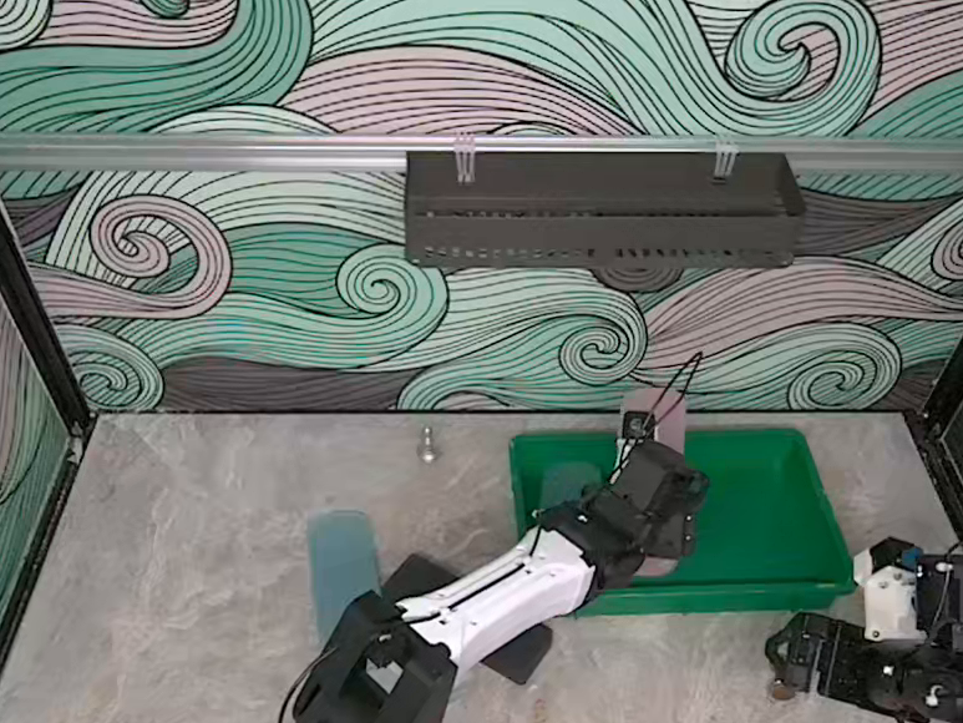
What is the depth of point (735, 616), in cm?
102.9
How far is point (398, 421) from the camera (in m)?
1.236
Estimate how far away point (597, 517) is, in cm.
79.3
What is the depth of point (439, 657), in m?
0.620
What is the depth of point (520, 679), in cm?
98.2
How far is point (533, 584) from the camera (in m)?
0.711
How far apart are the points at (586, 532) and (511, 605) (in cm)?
11.9
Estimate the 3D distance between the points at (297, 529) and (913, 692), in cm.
70.6
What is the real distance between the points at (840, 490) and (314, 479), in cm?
67.3
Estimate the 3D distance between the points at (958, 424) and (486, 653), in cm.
89.7
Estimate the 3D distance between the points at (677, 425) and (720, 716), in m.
0.319
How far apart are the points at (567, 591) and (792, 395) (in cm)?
68.5
